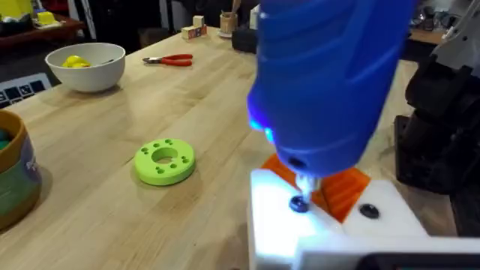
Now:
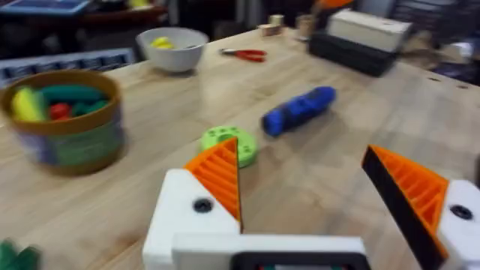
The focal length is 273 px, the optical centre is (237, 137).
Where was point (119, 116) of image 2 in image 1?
[29, 155]
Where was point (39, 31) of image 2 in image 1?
out of view
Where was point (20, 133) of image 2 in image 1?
out of view
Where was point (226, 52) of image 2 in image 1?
[150, 61]
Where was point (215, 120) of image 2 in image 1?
[147, 135]
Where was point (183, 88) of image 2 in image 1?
[107, 108]
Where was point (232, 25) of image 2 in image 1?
[156, 32]
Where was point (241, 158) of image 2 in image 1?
[180, 170]
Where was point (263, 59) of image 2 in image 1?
[190, 62]
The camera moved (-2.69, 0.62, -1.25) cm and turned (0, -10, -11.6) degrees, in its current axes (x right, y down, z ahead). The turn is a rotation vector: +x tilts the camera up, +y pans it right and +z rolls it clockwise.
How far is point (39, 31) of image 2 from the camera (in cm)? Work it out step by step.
Match in image 1: out of view, so can't triangulate
Estimated depth ≈ 125.0 cm
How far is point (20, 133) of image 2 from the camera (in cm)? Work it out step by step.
Match in image 1: out of view, so can't triangulate
Estimated depth ≈ 31.8 cm
